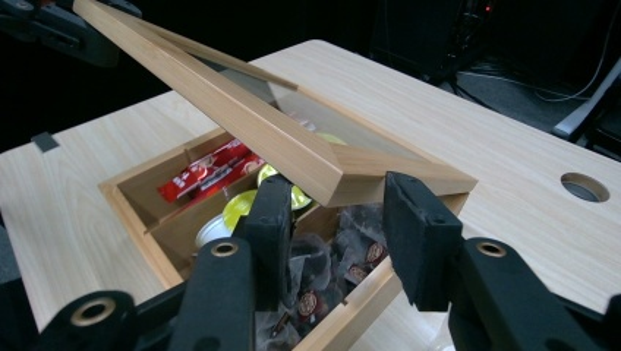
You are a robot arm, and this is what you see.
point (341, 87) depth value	55.1 cm
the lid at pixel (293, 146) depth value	9.3 cm
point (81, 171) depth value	39.3 cm
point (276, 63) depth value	61.2 cm
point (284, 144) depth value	9.5 cm
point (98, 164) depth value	40.3 cm
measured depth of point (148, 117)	47.8 cm
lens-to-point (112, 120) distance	47.3 cm
